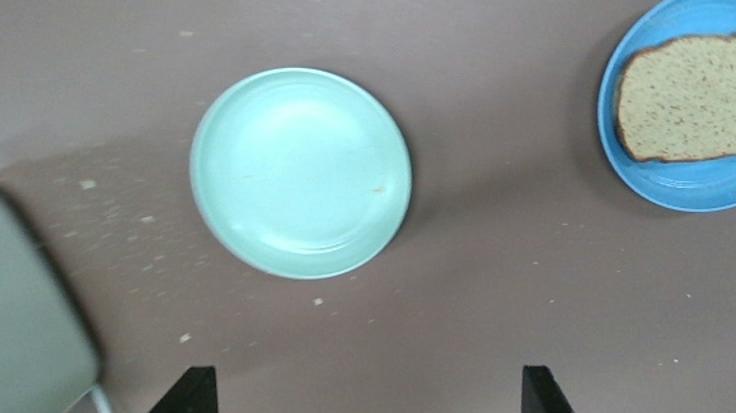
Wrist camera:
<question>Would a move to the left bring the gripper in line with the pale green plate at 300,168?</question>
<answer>Yep</answer>
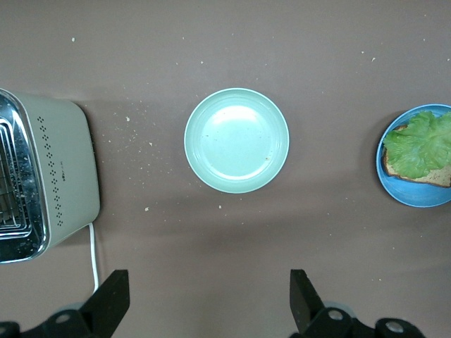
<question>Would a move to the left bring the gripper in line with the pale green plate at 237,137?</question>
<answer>Nope</answer>
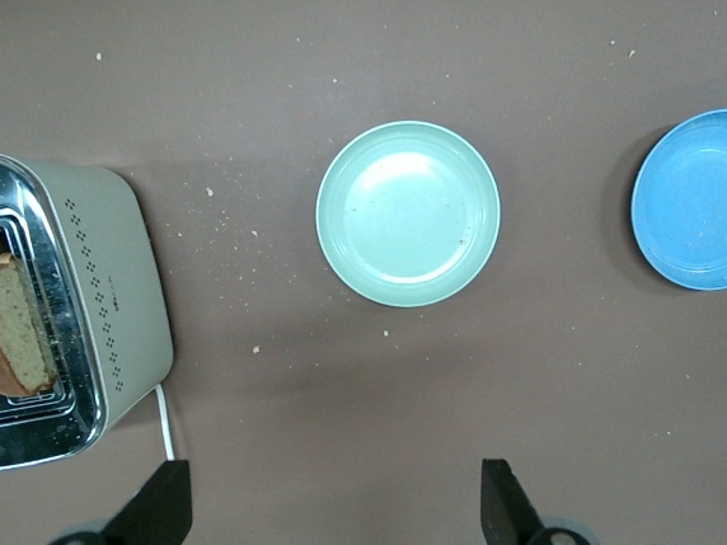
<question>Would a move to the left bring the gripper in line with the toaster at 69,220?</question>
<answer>Yep</answer>
